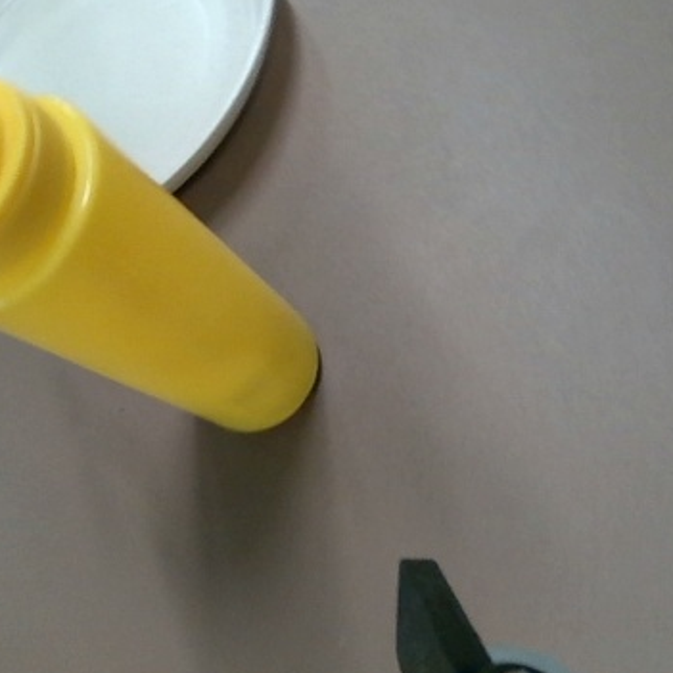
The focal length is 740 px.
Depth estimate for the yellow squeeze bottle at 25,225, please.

13.3 cm

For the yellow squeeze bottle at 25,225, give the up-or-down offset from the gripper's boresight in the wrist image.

Up by 7.7 cm

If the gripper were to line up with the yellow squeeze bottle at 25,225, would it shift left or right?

Left

